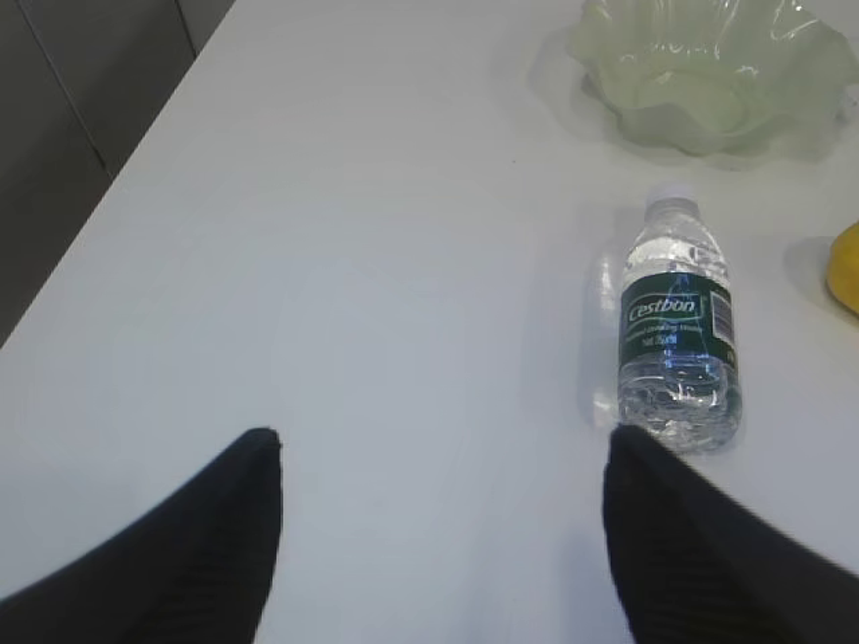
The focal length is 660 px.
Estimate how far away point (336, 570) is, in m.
0.32
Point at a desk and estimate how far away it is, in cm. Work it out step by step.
Location: (364, 269)
Opposite edges: (20, 322), (850, 322)
Size in pixels = 850 − 20 = 830 px
True size ≈ 51.8 cm
Distance = focal length × true size / size in pixels = 660 × 51.8 / 830 = 41.2 cm
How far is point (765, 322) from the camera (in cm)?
41.8
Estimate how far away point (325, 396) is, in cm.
38.3
